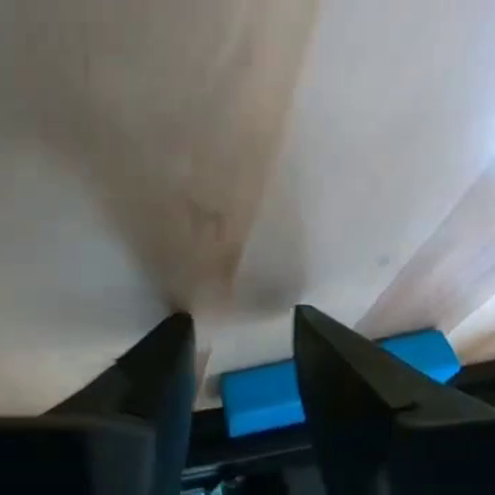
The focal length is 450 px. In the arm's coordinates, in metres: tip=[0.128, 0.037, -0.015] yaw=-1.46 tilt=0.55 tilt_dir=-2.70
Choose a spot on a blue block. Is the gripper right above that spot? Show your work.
Blue block: pixel (260, 389)
Going straight down, the gripper lands at: (236, 315)
Error right in the picture ≈ 0.008 m
Error up in the picture ≈ -0.036 m
Picture right, in the arm's axes = (cos(yaw), sin(yaw)) = (cos(-1.46), sin(-1.46)) = (0.111, -0.994)
Picture up, in the arm's axes = (-sin(yaw), cos(yaw)) = (0.994, 0.111)
Move = error right × picture right + error up × picture up = 0.008 × (0.111, -0.994) + (-0.036) × (0.994, 0.111) = (-0.035, -0.012) m
Target = tip + move = (0.128, 0.037) + (-0.035, -0.012) = (0.093, 0.025) m
Length of the move = √((-0.035)² + (-0.012)²) = 0.037 m
Lined up (within 0.02 m)? 0.037 ≥ 0.02, so no
